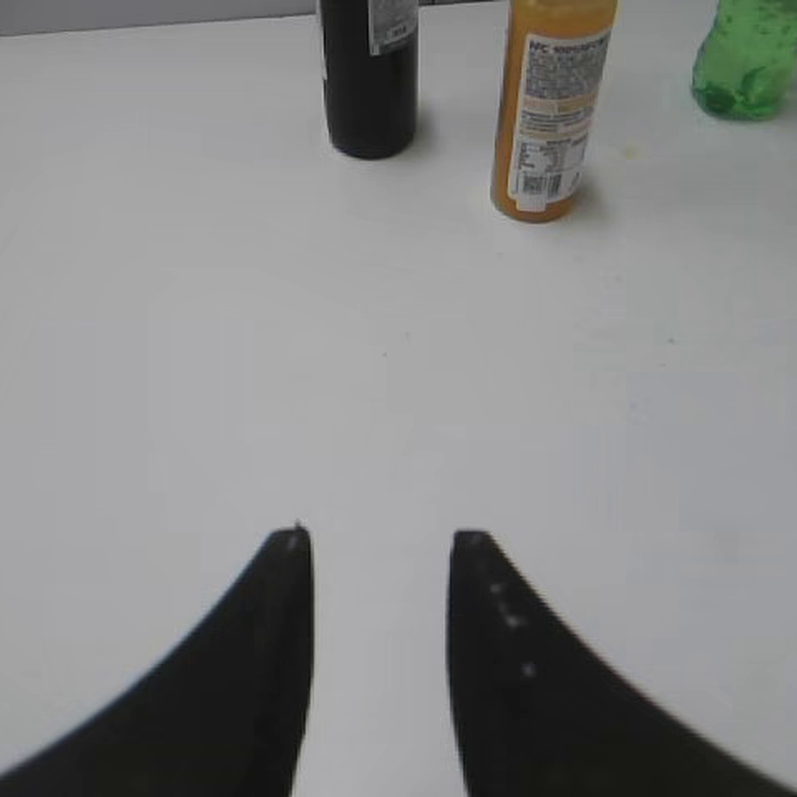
the juice relative to gripper	right 0.095 meters, up 0.050 meters, forward 0.340 meters
